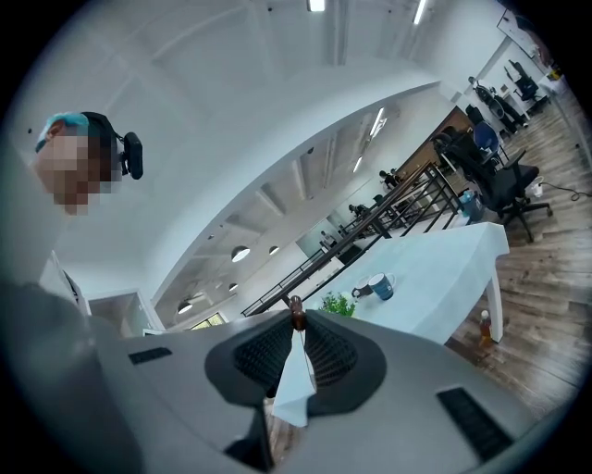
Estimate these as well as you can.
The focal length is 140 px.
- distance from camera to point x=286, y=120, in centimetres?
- 160.5 cm or so.
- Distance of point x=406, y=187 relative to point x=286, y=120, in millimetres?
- Just about 1800 mm.
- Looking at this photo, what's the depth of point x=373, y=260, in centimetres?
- Looks like 96.3 cm.
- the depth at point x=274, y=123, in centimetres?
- It's about 162.4 cm away.
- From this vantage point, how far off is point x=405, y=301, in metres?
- About 0.398 m from the camera.
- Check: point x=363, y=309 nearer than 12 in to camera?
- No
